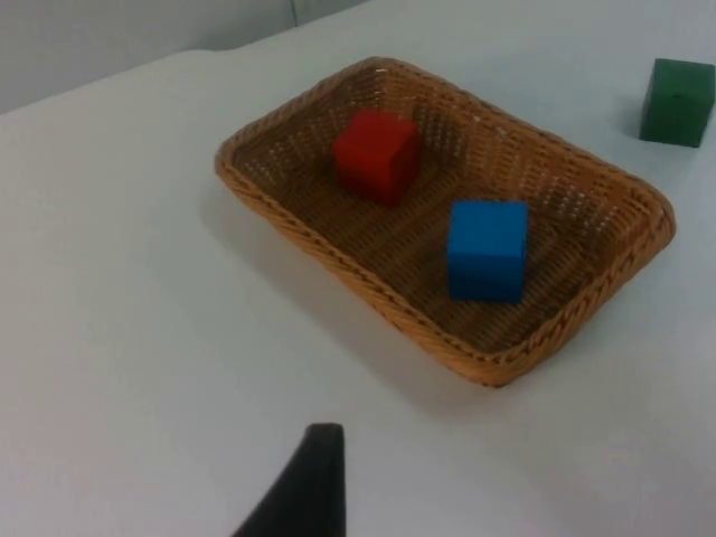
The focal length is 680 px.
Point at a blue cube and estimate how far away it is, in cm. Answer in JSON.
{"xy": [488, 229], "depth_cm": 45.6}
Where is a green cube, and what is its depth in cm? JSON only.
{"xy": [679, 95], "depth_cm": 55.1}
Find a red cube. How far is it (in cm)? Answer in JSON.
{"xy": [376, 153], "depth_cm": 51.6}
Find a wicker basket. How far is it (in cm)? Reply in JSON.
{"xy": [600, 223], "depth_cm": 49.7}
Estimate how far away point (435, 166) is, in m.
0.58
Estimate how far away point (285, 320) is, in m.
0.50
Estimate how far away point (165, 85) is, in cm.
69.9
